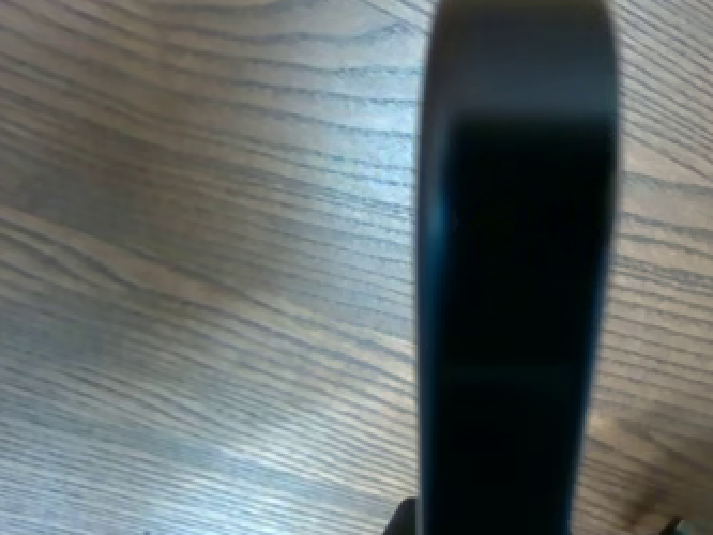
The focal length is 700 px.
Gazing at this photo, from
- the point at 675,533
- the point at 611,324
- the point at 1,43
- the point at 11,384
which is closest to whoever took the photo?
the point at 1,43

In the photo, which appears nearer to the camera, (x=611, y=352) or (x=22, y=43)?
(x=22, y=43)

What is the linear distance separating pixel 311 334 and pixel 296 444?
5.0cm

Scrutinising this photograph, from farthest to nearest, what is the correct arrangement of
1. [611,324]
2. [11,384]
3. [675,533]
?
[675,533]
[611,324]
[11,384]

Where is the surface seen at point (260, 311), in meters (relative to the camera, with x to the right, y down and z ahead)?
(-0.038, 0.018, 0.293)

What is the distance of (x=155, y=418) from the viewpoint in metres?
0.298

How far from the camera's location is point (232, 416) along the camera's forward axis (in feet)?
0.989

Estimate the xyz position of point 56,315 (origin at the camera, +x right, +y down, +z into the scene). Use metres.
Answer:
(-0.114, 0.019, 0.285)

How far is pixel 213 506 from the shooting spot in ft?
1.017

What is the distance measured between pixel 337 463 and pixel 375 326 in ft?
0.215

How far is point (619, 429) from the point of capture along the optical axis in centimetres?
32.7

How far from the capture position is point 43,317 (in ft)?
0.932

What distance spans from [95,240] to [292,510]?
0.142 m

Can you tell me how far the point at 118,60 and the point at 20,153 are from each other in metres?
0.049

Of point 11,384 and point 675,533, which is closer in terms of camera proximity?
point 11,384

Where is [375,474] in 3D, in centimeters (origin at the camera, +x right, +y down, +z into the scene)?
(0.9, 9.4, 31.6)

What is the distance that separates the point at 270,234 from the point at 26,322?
97mm

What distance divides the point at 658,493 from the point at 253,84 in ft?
0.905

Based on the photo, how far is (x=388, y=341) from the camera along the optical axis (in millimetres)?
303

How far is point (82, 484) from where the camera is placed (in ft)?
0.987

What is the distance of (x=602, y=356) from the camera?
12.52 inches

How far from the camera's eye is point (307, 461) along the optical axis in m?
0.310

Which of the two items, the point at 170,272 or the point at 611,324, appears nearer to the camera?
the point at 170,272
